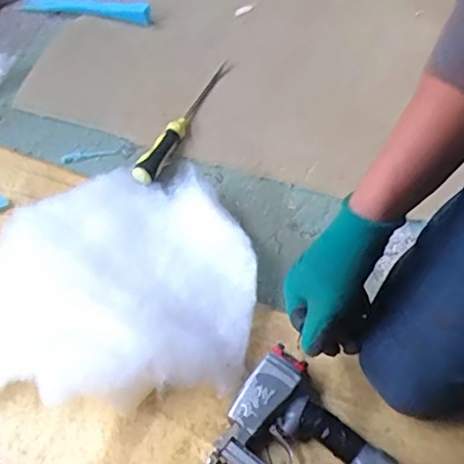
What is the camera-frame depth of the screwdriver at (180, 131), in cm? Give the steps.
Edge pixels: (229, 66), (137, 182)
Real span across the line of sight ≈ 20.9 cm
Span in pixels = √((229 − 137)² + (182 − 66)²) = 148 px
Focal length ≈ 560 px
Distance from the camera = focal length × real span ÷ span in pixels = 560 × 20.9 ÷ 148 = 79.1 cm
